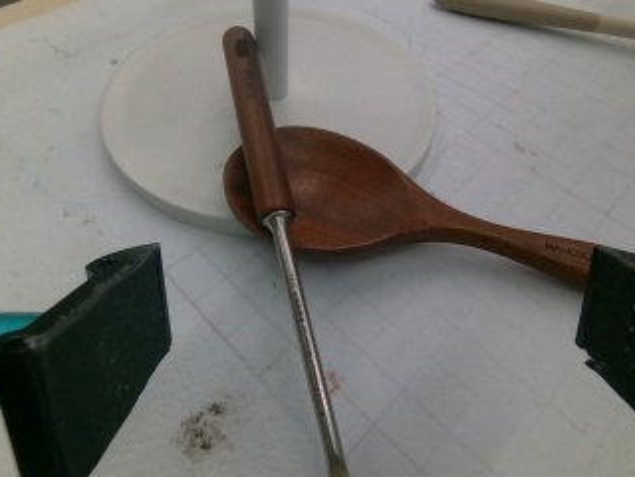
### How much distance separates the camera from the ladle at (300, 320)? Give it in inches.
7 in.

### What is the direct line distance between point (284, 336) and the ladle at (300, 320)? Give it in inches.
1 in.

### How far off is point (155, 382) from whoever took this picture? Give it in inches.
7 in.

